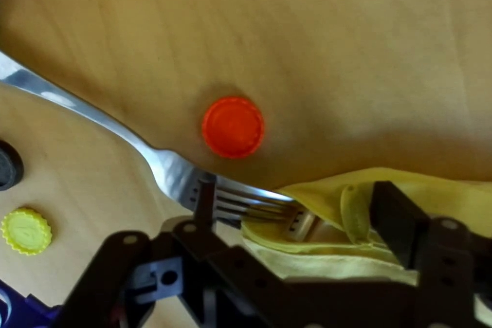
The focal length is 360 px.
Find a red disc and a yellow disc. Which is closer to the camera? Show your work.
Red disc: at (233, 127), depth: about 18.0 cm
Yellow disc: at (26, 230), depth: about 22.8 cm
Comparison: 18.0 < 22.8
Closer: red disc
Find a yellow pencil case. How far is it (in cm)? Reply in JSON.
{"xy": [442, 199], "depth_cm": 15.8}
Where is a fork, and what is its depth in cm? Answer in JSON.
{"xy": [82, 109], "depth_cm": 19.3}
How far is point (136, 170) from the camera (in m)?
0.20
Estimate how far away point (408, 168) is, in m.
0.18
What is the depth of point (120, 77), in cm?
18.7
